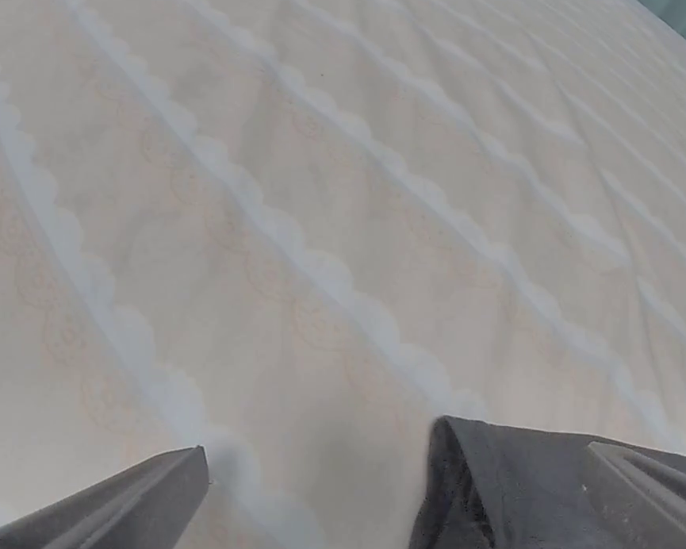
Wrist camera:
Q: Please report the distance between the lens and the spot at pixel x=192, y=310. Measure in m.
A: It's about 0.157 metres away.
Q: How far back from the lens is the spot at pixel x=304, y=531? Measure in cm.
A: It's 12.6 centimetres away.
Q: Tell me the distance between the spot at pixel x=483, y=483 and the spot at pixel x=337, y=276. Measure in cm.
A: roughly 10.0 centimetres
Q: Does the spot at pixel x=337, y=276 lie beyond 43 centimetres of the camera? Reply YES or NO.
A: NO.
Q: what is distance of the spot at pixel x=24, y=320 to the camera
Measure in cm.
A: About 13.8 centimetres.
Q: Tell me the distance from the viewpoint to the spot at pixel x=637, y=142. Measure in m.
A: 0.320 metres.
